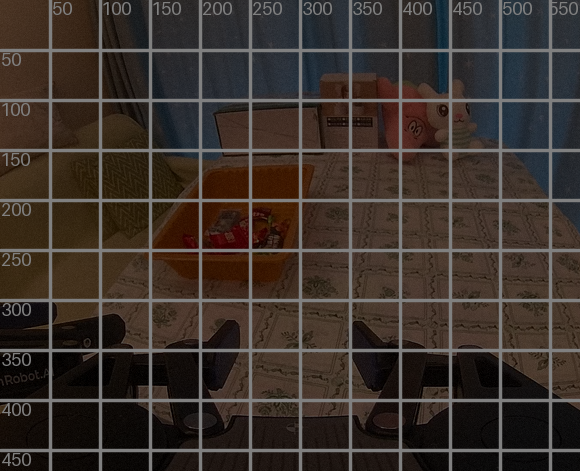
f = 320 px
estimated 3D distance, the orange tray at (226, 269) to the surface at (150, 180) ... 105.5 centimetres
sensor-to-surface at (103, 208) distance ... 122.0 centimetres
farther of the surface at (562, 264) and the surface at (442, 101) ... the surface at (442, 101)
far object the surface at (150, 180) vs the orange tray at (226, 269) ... the surface at (150, 180)
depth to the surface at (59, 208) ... 112.0 centimetres
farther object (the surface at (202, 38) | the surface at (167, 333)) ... the surface at (202, 38)
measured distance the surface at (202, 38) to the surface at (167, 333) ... 119.2 centimetres
